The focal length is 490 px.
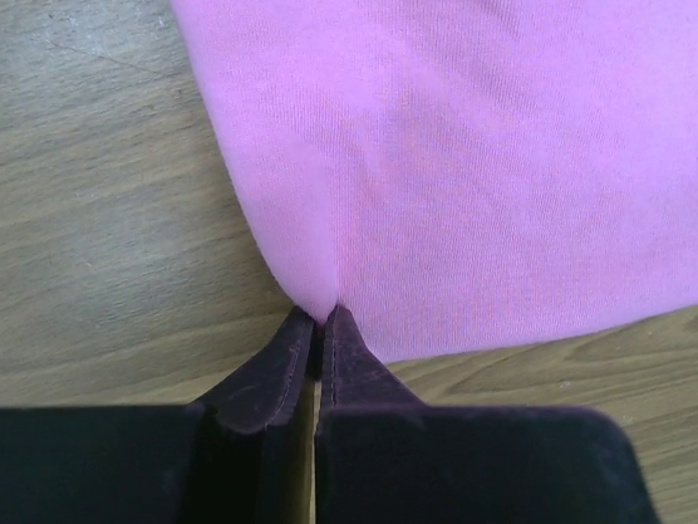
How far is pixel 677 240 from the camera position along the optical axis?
0.503 feet

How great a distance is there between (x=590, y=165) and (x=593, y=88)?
2.1 cm

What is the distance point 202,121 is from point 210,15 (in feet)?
0.080

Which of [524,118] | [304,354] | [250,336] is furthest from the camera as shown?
[250,336]

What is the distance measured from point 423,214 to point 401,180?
1.2 centimetres

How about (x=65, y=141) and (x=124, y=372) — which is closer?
(x=65, y=141)

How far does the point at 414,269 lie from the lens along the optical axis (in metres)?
0.144

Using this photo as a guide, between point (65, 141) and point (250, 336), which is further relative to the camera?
point (250, 336)

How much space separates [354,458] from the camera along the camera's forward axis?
0.031 metres

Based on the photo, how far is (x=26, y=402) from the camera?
0.151 meters

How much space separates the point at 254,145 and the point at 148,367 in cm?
7.8

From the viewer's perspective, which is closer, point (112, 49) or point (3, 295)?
point (112, 49)

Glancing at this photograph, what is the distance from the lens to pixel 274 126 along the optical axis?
4.81 inches

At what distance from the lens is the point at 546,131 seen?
13.4 centimetres

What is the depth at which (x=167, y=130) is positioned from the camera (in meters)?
0.122

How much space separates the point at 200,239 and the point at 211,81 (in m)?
0.043

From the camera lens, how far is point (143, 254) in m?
0.135

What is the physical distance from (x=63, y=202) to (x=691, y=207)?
180mm

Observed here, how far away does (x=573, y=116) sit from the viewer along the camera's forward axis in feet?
0.436

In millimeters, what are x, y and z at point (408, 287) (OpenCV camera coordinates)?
(18, 7, 146)

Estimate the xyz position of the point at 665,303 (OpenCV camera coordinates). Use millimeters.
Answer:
(105, 14, 163)

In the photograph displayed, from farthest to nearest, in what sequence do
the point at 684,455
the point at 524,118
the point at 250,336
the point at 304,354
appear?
the point at 684,455 > the point at 250,336 > the point at 524,118 > the point at 304,354

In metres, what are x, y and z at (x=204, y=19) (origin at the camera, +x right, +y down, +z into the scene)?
(-0.033, -0.054, 0.109)
